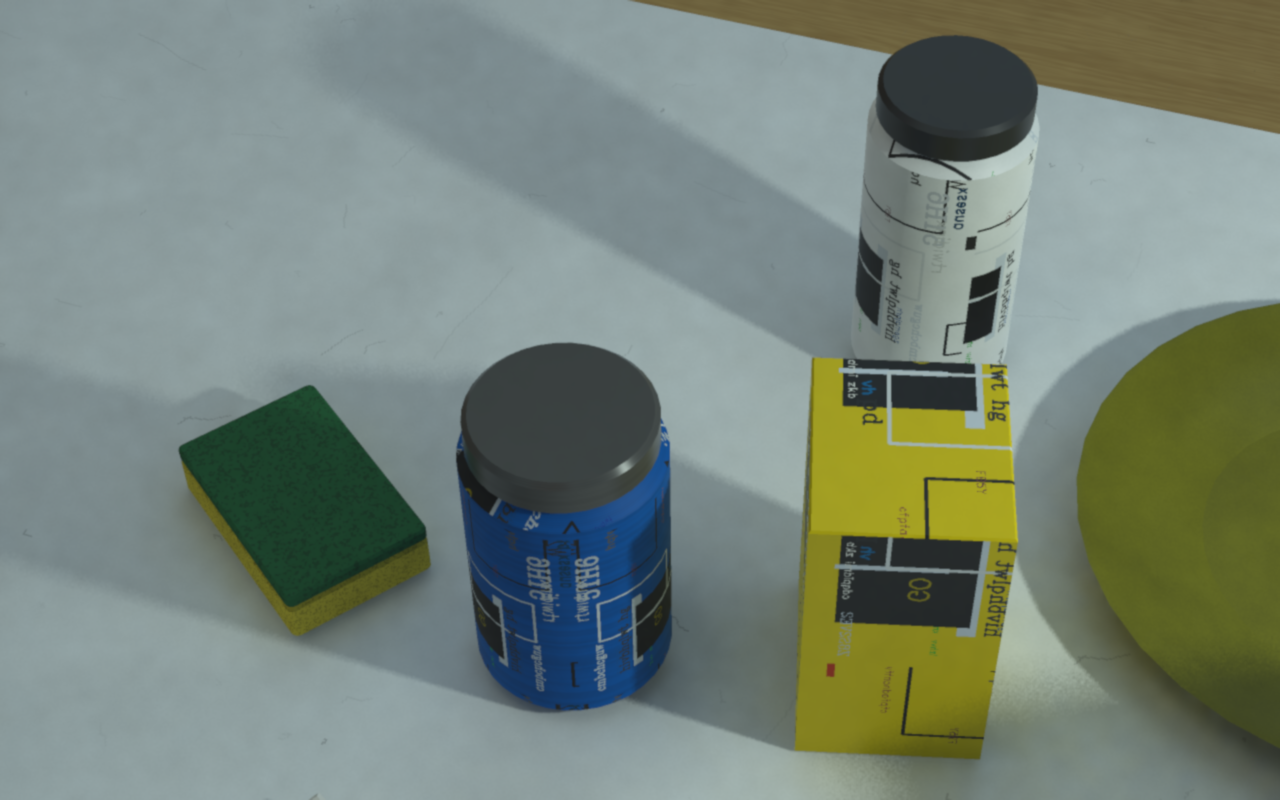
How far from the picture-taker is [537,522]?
0.714 metres

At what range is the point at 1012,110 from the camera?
79.6cm

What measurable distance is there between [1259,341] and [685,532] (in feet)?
0.813

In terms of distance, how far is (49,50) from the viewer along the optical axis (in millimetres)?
1057

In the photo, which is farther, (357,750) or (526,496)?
(357,750)

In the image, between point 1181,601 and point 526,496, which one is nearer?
point 526,496

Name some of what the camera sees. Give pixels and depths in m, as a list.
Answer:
- box (903, 556): 0.695 m

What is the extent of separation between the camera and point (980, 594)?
707 millimetres

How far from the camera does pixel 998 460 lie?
708 mm

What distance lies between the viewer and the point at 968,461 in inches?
27.88

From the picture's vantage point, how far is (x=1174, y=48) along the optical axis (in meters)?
2.011

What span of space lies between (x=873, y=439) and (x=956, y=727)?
11.6 centimetres

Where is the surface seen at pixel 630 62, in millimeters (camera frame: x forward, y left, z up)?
(1043, 4, 160)

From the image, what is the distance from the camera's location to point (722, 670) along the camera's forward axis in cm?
80.5

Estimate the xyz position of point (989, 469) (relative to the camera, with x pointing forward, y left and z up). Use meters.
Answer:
(0.706, -0.112, -0.022)

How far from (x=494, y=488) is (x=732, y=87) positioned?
1.224 ft

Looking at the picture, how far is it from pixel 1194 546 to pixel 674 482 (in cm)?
20.0
